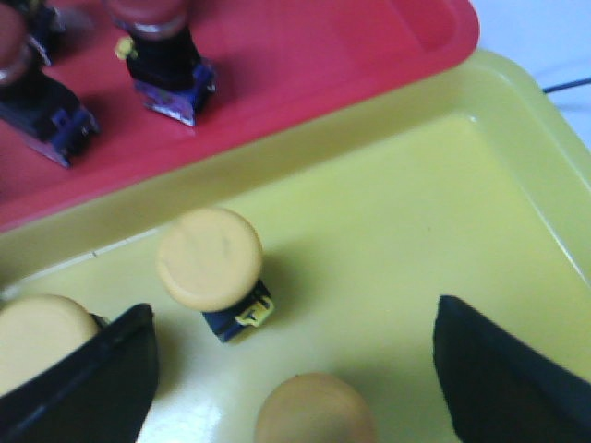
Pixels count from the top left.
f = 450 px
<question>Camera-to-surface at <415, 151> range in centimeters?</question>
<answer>Approximately 26.5 cm</answer>
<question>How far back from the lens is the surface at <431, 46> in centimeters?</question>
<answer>Approximately 28.5 cm</answer>
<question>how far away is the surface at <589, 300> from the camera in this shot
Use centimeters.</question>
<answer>Approximately 23.2 cm</answer>
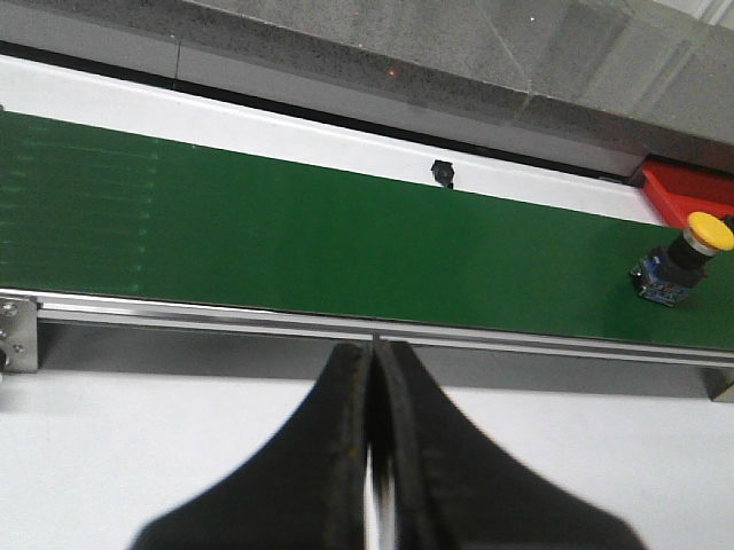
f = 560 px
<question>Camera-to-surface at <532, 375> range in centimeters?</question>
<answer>Approximately 46.3 cm</answer>
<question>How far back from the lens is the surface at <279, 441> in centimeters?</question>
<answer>Approximately 7.8 cm</answer>
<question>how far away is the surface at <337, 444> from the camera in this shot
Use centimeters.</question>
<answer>Approximately 7.7 cm</answer>
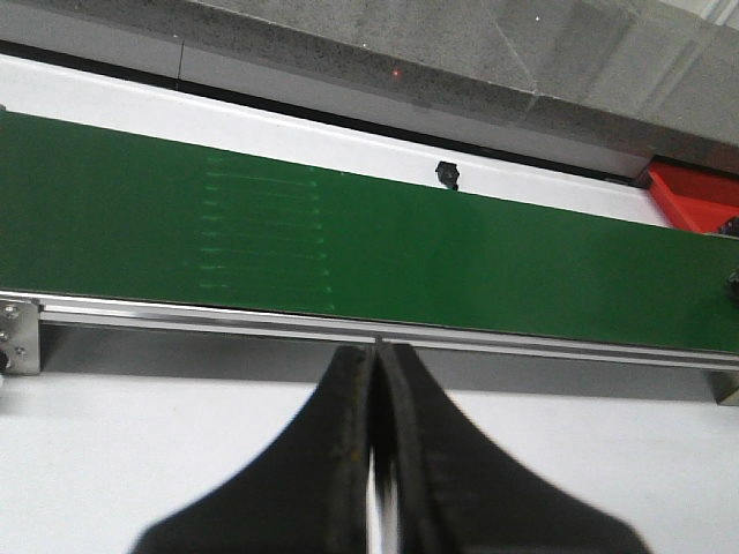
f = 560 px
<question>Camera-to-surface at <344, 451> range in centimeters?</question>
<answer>Approximately 7.8 cm</answer>
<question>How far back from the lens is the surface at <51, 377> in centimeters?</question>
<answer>Approximately 33.6 cm</answer>
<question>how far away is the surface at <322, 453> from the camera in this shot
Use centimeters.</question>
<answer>Approximately 7.7 cm</answer>
